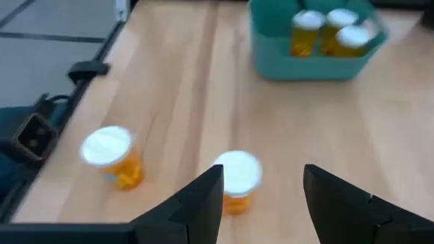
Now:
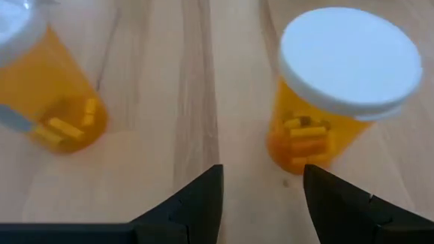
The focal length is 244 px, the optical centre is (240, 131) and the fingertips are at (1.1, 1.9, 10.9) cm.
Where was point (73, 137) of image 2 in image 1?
[128, 183]
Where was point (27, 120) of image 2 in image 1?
[113, 176]
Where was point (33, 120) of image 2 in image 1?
[113, 175]
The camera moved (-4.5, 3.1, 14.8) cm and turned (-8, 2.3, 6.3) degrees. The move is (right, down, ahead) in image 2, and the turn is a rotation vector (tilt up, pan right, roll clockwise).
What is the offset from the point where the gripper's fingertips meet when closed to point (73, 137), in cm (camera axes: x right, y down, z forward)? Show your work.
In image 1: (128, 183)
Lens distortion: small
With the camera's turn undone = (128, 183) rotated by (8, -2.3, -6.3) degrees = (123, 161)
Shift in x = 123 - 73 = 50 px
Pixels from centre = 123 - 240 = -117 px
Depth = (focal length * move right - pixels from centre * move ahead) / shift = (244 * (-4.5) - (-117) * 14.8) / 50 = (-1098 - (-1731.6)) / 50 = 633.6 / 50 = 12.7 cm
Right of the camera = (x - centre x) * depth / focal length = (73 - 240) * 12.7 / 244 = -8.7 cm
Down from the camera = (y - centre y) * depth / focal length = (137 - 131) * 12.7 / 244 = 0.3 cm
Offset = (right, down, depth) - fingertips = (-8.7, 0.3, 12.7) - (1.1, 1.9, 10.9) = (-9.8, -1.6, 1.8) cm
Between the fingers? no
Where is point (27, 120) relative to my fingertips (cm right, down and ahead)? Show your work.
In image 1: (113, 176)
Lens distortion: small
With the camera's turn undone = (113, 176) rotated by (8, -2.3, -6.3) degrees = (107, 156)
Shift in x = 107 - 27 = 80 px
Pixels from centre = 107 - 240 = -133 px
Depth = (focal length * move right - pixels from centre * move ahead) / shift = (244 * (-4.5) - (-133) * 14.8) / 80 = (-1098 - (-1968.4)) / 80 = 870.4 / 80 = 10.9 cm
Right of the camera = (x - centre x) * depth / focal length = (27 - 240) * 10.9 / 244 = -9.5 cm
Down from the camera = (y - centre y) * depth / focal length = (120 - 131) * 10.9 / 244 = -0.5 cm
Offset = (right, down, depth) - fingertips = (-9.5, -0.5, 10.9) - (1.1, 1.9, 10.9) = (-10.6, -2.4, 0.0) cm
Between the fingers? no
